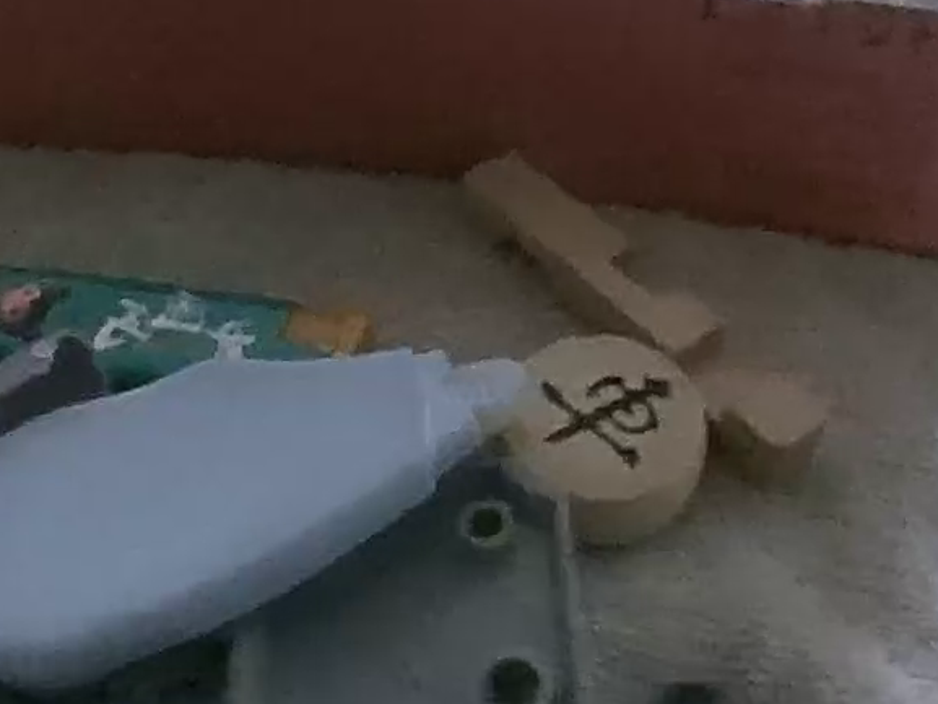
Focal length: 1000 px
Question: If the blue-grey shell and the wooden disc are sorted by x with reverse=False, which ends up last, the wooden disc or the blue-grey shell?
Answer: the wooden disc

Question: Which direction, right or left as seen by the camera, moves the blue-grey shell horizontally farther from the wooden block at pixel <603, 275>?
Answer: left

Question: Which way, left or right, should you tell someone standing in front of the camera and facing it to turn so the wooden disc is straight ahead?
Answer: left

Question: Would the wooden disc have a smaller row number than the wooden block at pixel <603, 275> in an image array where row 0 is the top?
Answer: no

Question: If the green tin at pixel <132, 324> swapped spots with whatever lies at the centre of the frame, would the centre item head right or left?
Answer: left

